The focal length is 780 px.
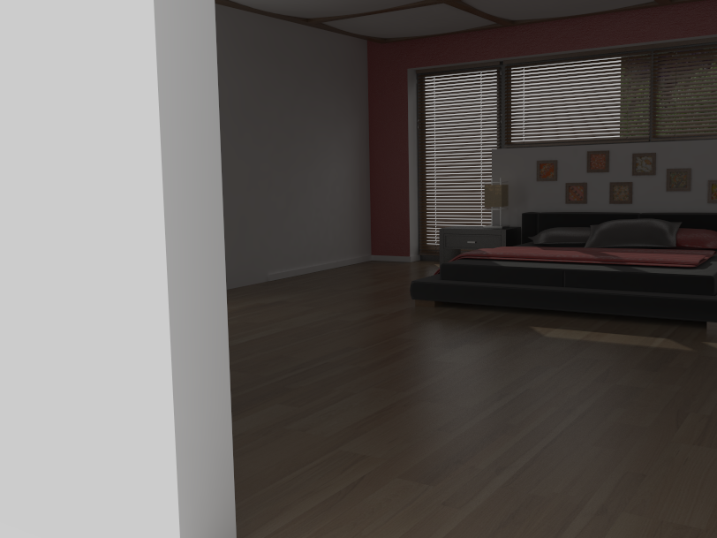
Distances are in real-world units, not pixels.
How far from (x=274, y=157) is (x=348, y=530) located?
554cm

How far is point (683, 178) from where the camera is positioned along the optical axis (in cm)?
707

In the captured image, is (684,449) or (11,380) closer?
(11,380)

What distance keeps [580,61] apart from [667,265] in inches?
124

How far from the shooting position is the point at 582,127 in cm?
777

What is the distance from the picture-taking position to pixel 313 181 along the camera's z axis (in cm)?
794

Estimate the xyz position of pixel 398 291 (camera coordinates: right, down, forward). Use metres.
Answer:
(0.33, 0.19, 6.56)

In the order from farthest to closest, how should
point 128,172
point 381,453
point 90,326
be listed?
point 381,453 > point 90,326 > point 128,172

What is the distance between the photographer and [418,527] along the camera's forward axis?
7.22 feet

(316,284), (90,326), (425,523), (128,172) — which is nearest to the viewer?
(128,172)

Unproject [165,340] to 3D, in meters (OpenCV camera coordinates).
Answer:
(-0.45, 0.17, 1.80)

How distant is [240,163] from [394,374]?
3.63 meters

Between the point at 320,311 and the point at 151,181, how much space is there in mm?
3968

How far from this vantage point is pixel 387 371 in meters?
3.94

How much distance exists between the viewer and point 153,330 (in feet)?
5.96

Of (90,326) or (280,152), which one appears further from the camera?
(280,152)

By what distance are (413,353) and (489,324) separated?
3.14 feet

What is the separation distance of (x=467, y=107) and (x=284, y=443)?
6.14 metres

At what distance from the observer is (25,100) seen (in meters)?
1.98

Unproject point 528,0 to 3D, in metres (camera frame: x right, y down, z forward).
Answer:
(1.37, -2.16, 6.37)

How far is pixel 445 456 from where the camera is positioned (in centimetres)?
275

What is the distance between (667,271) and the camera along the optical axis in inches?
202

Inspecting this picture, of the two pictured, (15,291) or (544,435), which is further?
(544,435)
